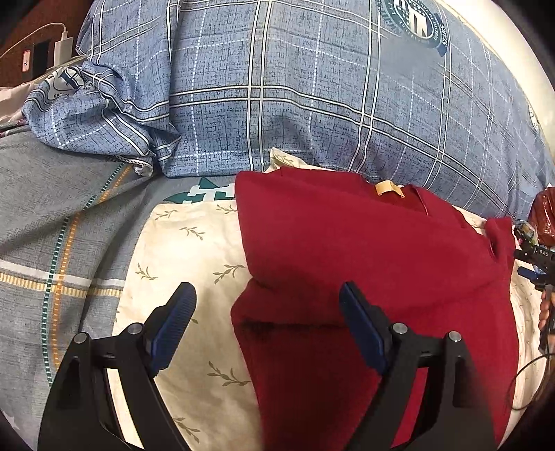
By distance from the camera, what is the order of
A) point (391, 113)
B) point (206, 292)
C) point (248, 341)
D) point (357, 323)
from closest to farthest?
point (357, 323) < point (248, 341) < point (206, 292) < point (391, 113)

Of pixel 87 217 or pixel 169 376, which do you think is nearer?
pixel 169 376

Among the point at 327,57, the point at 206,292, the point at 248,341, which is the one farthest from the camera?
the point at 327,57

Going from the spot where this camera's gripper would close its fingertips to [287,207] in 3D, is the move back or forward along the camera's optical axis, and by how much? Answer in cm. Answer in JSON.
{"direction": "forward", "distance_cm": 4.6}

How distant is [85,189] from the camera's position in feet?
0.47

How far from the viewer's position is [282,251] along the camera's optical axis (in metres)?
0.15

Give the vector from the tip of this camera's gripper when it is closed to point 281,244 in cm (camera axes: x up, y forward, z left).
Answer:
(2.3, 2.1, -1.0)

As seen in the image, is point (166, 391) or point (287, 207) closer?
point (166, 391)

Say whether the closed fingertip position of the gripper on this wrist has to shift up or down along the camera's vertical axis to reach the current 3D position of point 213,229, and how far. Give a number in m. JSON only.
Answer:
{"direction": "up", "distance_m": 0.033}

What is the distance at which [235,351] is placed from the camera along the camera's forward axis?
11.4cm

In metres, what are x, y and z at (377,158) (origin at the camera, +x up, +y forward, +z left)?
(0.097, 0.259, -0.153)

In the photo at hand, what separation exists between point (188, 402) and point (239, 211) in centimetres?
14.9

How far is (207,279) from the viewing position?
0.15 meters

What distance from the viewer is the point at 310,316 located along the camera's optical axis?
0.12 metres

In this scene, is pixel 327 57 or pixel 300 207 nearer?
pixel 300 207

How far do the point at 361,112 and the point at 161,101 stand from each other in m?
0.25

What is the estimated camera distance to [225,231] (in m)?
0.18

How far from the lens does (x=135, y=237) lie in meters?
0.18

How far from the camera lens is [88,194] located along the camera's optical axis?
0.14 metres

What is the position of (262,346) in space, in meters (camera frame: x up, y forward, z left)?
(-0.069, 0.111, 0.003)

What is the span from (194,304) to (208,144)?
21.9 cm

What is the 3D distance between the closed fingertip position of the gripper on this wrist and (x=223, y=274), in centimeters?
3.9

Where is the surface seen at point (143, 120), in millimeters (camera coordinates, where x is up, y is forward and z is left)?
(123, 195, 144)

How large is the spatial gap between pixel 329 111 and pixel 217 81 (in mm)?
142

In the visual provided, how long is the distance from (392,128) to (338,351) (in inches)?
11.00

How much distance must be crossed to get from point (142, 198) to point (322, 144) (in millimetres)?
232

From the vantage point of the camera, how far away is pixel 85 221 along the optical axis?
0.14m
